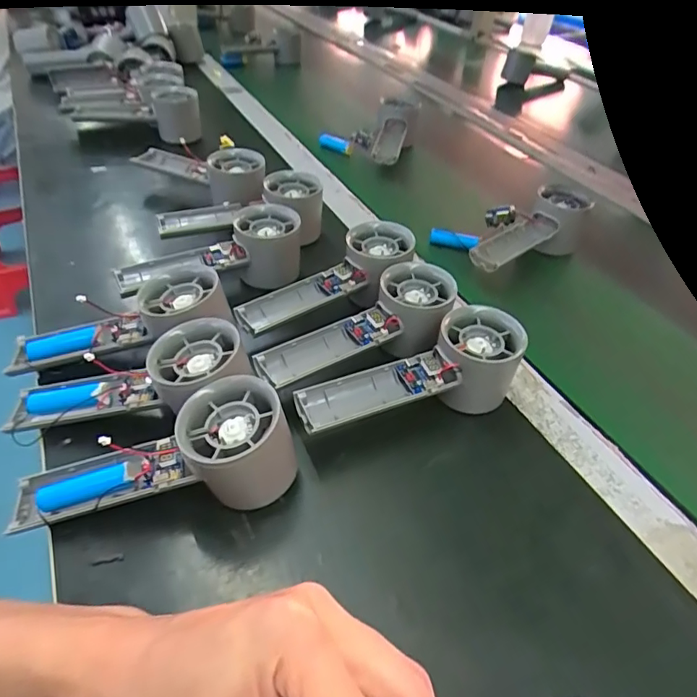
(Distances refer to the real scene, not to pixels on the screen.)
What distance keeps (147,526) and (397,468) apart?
0.15 metres

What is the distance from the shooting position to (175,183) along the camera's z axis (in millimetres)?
552

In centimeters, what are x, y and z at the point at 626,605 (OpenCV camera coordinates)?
(14.8, 13.7, 26.9)

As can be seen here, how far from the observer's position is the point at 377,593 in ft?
0.90

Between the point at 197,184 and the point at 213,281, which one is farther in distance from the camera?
the point at 197,184

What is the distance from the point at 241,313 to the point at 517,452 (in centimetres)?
22.2

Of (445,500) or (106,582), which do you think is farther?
(445,500)

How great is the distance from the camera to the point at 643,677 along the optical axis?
0.805 ft

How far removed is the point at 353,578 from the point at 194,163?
1.470ft

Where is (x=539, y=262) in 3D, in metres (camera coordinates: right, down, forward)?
(0.205, -0.092, 0.542)

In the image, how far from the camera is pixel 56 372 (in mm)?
344

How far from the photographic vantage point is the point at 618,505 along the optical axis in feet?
1.03

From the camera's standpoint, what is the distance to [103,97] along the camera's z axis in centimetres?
60.4

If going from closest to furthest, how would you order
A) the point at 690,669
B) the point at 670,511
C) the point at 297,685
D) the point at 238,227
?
the point at 297,685 < the point at 690,669 < the point at 670,511 < the point at 238,227

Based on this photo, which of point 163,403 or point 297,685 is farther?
point 163,403

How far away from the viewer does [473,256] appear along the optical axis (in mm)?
465

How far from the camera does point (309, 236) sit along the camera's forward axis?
19.53 inches

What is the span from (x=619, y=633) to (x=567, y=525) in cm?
5.9

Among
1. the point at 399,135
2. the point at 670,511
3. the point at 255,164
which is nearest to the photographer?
the point at 670,511

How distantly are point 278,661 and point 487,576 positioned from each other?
0.493 ft

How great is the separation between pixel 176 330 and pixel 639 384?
52.8 centimetres

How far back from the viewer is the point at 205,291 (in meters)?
0.35

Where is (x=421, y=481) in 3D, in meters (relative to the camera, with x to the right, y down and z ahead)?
(0.047, 0.084, 0.321)
